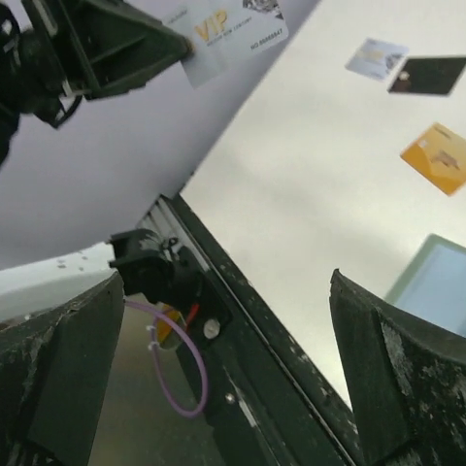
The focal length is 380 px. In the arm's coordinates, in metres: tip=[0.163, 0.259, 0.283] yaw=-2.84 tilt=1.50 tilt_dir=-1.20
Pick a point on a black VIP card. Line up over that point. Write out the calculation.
Black VIP card: at (434, 75)
Where the gripper would land: (448, 394)
Offset right in the picture ≈ 0.093 m, ignoring height (the point only appears left of the landing spot because of the viewpoint)
Offset up in the picture ≈ 0.346 m
Picture right, in the arm's axes = (cos(yaw), sin(yaw)) = (cos(-2.84), sin(-2.84)) = (-0.955, -0.297)
Picture up, in the arm's axes = (-sin(yaw), cos(yaw)) = (0.297, -0.955)
Move = offset right × picture right + offset up × picture up = 0.093 × (-0.955, -0.297) + 0.346 × (0.297, -0.955) = (0.014, -0.358) m
New position = tip + move = (0.163, 0.259) + (0.014, -0.358) = (0.177, -0.099) m
Distance to move = √(0.014² + (-0.358)²) = 0.358 m
Lined up before the move (within 0.02 m)? 0.358 ≥ 0.02, so no
